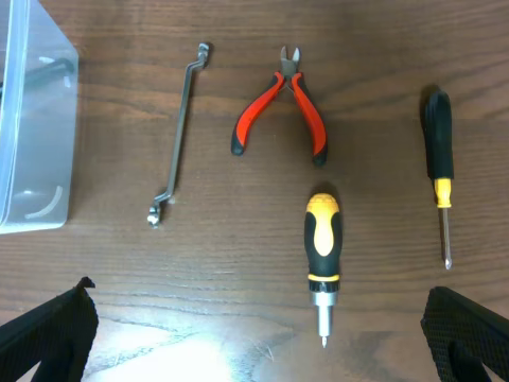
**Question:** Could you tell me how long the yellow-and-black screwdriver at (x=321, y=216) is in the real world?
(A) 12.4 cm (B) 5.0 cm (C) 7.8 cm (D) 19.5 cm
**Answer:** A

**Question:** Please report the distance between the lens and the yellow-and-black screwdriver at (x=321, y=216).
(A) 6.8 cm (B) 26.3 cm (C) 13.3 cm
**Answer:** B

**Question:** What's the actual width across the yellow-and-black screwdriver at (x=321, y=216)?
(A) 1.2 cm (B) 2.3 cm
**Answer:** B

